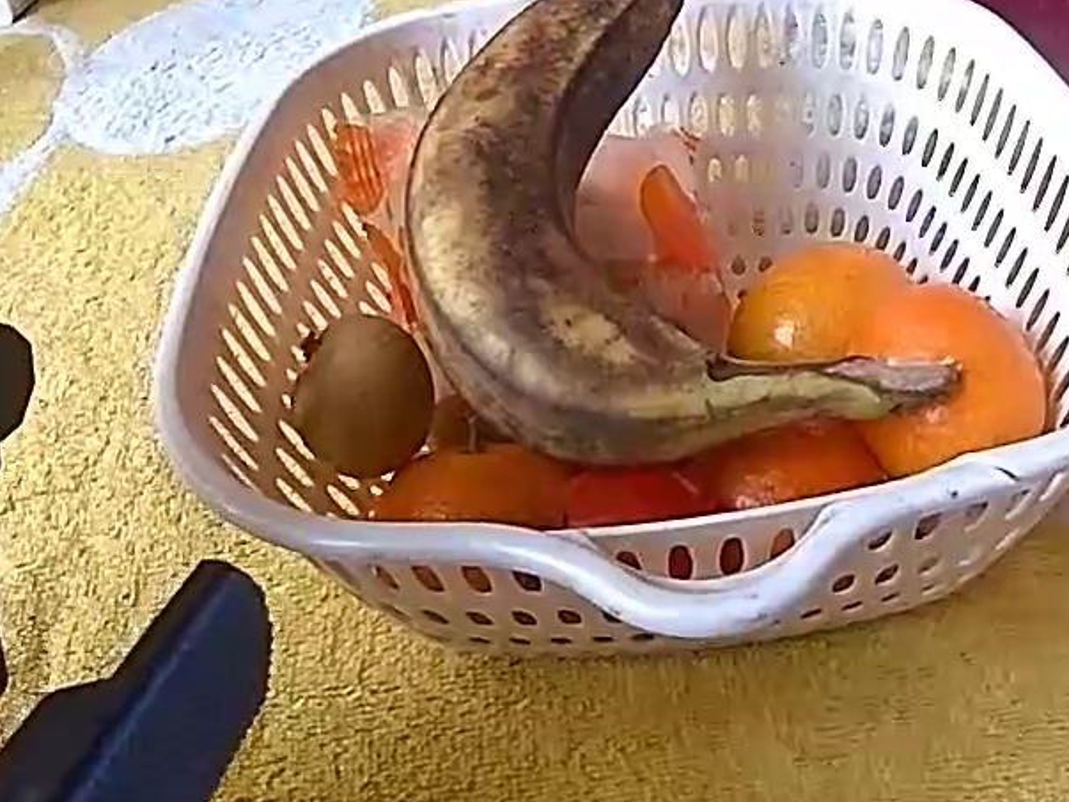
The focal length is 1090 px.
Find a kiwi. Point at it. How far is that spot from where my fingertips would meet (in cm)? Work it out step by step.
Where the fingertips would meet: at (702, 569), depth ≈ 12.9 cm
Kiwi: at (364, 393), depth ≈ 18.1 cm
Forward = object depth − fingertip depth = 18.1 − 12.9 = 5.2 cm
Right of the fingertips ≈ -5.8 cm
Down from the fingertips ≈ -1.5 cm
Distance = √(forward² + right² + down²) = √(5.2² + (-5.8)² + (-1.5)²) = 7.9 cm
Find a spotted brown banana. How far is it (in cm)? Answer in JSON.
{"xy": [541, 242], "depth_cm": 17.9}
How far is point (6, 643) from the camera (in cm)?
18.6
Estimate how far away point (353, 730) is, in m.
0.177
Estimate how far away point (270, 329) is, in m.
0.192
